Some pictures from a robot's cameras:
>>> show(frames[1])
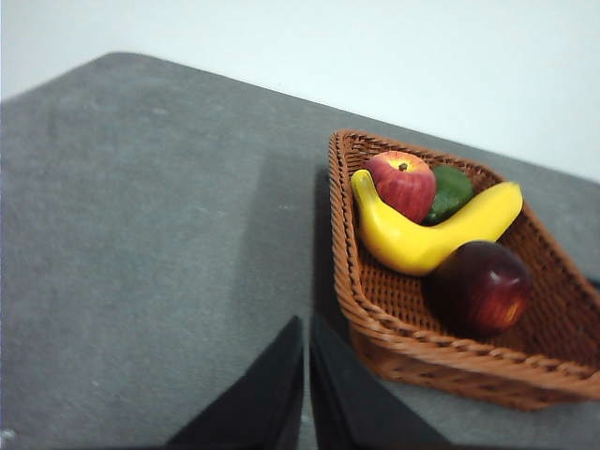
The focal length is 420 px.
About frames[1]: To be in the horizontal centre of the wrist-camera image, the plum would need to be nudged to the left.
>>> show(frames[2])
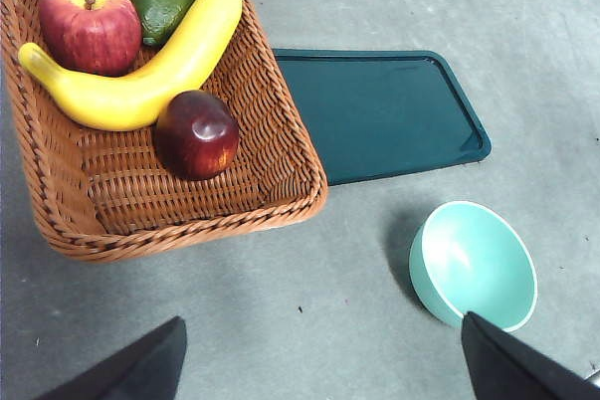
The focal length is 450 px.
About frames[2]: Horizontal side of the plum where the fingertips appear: right
